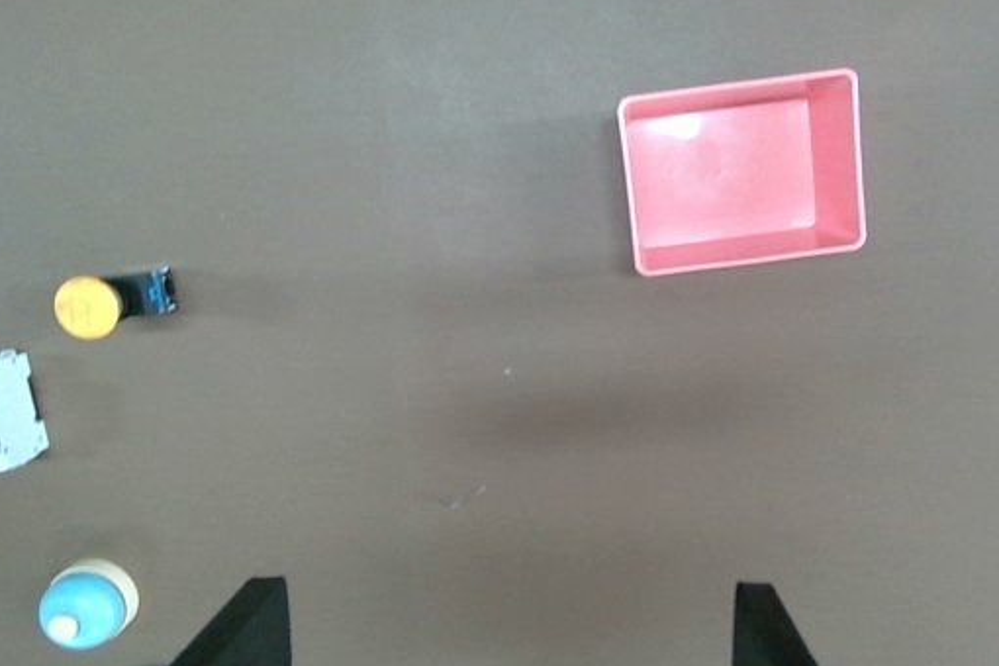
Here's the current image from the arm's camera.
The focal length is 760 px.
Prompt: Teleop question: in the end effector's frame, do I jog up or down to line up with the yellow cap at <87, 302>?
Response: up

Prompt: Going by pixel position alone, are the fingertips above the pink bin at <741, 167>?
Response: no

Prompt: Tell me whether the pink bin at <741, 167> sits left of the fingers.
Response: no

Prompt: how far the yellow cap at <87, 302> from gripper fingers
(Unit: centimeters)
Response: approximately 42.5 cm

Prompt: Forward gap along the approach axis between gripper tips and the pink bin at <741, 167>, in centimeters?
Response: approximately 37.6 cm

